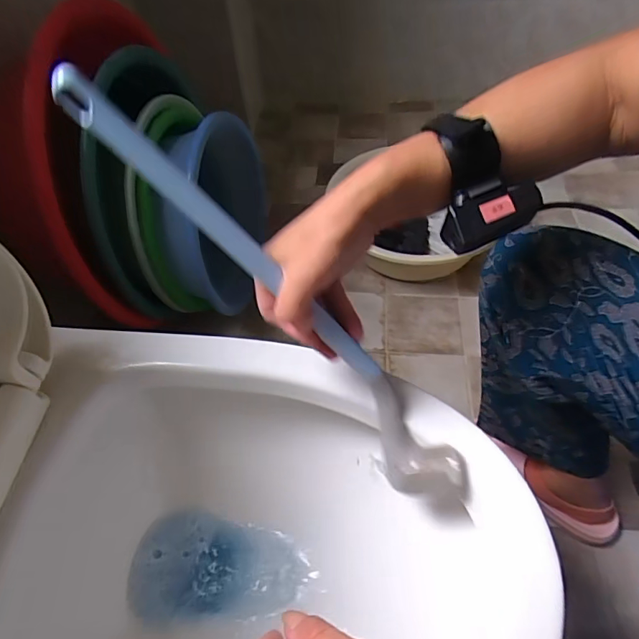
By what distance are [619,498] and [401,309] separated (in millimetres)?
483

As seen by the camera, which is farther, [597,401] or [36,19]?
[36,19]

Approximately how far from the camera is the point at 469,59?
1.302 metres

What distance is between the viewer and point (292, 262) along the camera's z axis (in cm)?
31.8

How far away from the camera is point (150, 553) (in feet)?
1.609

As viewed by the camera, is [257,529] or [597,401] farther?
[257,529]

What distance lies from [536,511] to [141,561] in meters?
0.391

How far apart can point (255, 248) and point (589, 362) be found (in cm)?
32.0

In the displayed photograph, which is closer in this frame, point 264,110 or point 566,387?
point 566,387

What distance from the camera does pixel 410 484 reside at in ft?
1.265

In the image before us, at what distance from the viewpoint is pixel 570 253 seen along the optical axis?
421 millimetres

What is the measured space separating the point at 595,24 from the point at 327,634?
1.544m

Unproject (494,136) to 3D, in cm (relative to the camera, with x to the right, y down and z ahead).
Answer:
(12.2, -12.8, 32.3)

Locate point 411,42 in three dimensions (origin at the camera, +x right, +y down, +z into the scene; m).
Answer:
(0.269, -0.817, 1.361)

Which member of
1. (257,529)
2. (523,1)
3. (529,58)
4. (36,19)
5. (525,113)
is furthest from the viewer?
(529,58)

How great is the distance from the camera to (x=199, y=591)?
18.56 inches

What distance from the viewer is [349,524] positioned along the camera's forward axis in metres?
0.493

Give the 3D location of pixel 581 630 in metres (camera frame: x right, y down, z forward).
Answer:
(0.355, 0.422, 0.627)

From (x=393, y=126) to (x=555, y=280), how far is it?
0.982m

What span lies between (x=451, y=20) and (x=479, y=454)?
4.271 ft

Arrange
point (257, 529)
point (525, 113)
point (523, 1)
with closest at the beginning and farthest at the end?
1. point (525, 113)
2. point (257, 529)
3. point (523, 1)

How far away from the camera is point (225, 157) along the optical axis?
33.95 inches

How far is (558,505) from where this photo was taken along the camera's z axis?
678 mm
